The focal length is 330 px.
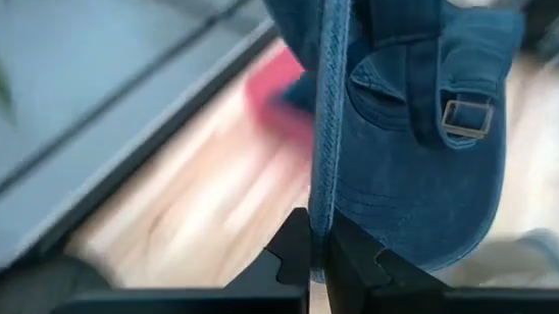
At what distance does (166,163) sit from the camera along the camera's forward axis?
42.8 centimetres

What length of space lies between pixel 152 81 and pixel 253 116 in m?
1.482

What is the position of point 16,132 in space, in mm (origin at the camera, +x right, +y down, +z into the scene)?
(-1237, -117, 1571)

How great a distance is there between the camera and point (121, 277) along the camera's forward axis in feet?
1.139

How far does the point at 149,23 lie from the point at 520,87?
2.073 metres

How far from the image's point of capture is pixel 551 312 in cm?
3.3

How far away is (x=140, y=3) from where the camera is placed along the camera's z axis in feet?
7.193

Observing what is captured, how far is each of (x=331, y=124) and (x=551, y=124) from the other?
534 mm

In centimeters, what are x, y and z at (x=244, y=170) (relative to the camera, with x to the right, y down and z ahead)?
(-4.4, 1.8, 42.2)

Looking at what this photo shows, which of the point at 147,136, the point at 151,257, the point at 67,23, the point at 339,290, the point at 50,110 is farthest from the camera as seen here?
the point at 67,23

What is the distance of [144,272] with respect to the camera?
0.351 meters

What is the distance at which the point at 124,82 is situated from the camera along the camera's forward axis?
5.813ft

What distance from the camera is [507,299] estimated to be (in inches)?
1.31

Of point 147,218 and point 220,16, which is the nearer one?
point 147,218

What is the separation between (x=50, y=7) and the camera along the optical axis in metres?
2.167

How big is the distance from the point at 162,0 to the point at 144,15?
0.189 m

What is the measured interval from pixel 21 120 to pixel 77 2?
1.018 meters

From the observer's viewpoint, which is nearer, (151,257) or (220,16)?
(151,257)

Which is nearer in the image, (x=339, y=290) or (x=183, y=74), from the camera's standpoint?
(x=339, y=290)

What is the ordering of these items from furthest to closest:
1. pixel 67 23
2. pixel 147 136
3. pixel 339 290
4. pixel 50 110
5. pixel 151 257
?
pixel 67 23, pixel 50 110, pixel 147 136, pixel 151 257, pixel 339 290

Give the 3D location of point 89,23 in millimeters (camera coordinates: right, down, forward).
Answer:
(-1170, -819, 2069)

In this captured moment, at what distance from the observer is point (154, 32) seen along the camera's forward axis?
79.35 inches

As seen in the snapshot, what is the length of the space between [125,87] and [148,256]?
5.276 ft
